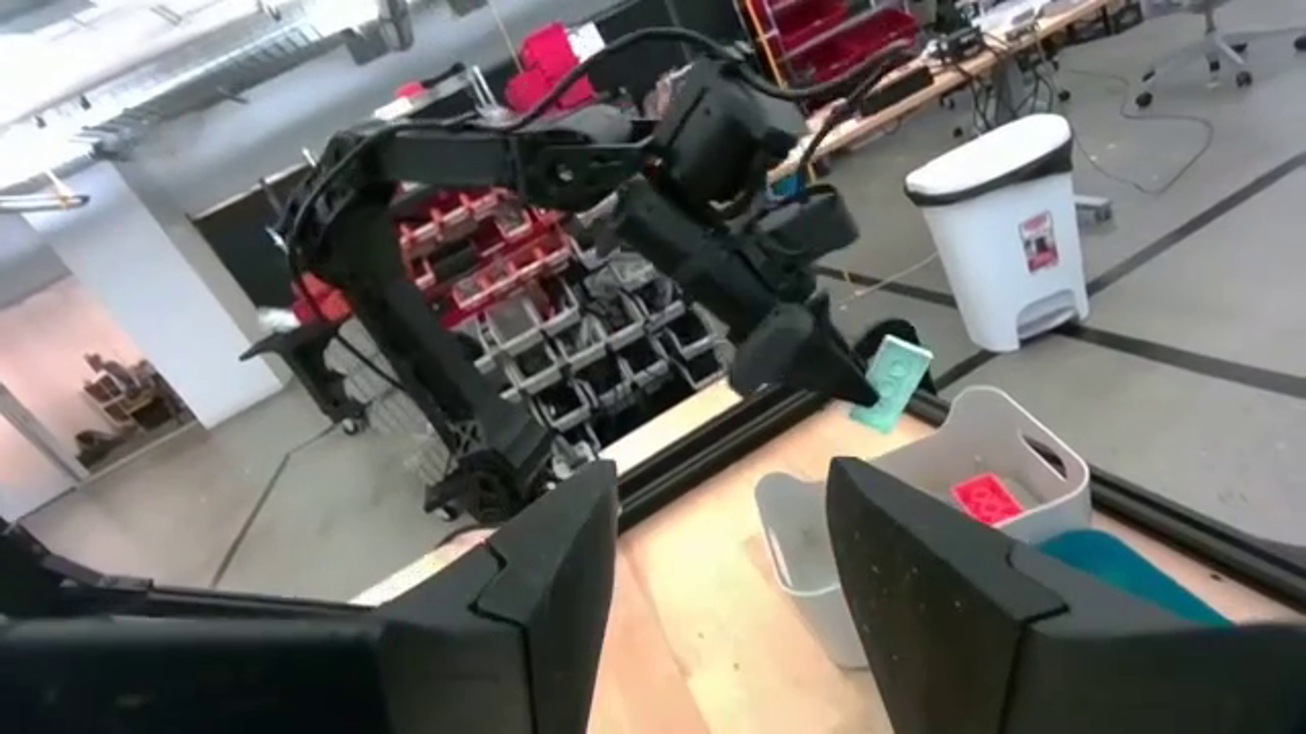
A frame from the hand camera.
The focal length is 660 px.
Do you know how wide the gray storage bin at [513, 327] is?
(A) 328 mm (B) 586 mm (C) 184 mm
C
